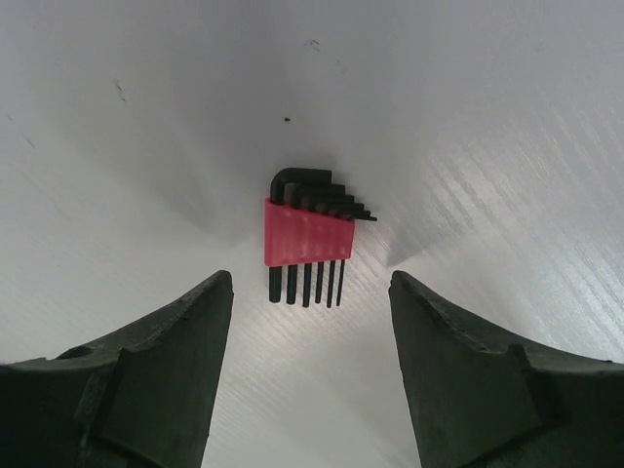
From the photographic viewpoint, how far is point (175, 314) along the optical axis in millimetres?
97

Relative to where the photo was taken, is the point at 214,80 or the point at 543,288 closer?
the point at 214,80

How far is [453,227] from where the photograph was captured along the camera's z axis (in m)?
0.149

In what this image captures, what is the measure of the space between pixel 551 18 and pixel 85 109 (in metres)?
0.162

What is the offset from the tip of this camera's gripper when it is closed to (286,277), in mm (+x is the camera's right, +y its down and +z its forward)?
(-11, 2, 18)

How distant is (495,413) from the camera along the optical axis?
65mm

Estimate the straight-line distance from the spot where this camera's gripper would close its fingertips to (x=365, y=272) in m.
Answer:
0.026

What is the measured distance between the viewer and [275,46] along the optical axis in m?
0.126

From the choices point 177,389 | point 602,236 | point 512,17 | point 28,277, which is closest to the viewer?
point 177,389

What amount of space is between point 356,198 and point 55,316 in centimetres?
16.3

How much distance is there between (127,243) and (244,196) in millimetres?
60

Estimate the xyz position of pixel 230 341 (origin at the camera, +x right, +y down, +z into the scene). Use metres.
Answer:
(-0.042, 0.053, 0.187)

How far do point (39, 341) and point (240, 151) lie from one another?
6.20 inches

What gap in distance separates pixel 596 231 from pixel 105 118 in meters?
0.192

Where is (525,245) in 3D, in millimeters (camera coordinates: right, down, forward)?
(83, 4, 150)

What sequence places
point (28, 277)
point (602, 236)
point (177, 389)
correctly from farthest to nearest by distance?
point (28, 277), point (602, 236), point (177, 389)

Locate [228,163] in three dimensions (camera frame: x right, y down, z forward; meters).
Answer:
(-0.033, -0.027, 0.146)

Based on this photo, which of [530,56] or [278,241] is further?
[278,241]

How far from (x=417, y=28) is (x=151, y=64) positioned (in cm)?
9.1

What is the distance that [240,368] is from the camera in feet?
0.639

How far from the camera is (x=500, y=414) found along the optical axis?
0.063m

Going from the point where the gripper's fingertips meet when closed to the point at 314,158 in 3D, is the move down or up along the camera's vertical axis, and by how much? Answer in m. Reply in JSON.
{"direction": "up", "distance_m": 0.045}

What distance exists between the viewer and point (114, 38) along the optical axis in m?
0.130

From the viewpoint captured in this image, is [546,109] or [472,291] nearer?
[546,109]

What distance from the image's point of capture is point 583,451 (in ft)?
0.161

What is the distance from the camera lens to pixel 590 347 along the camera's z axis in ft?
0.555

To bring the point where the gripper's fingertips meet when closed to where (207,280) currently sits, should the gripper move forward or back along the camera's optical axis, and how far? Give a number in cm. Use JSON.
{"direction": "back", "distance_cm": 1.9}
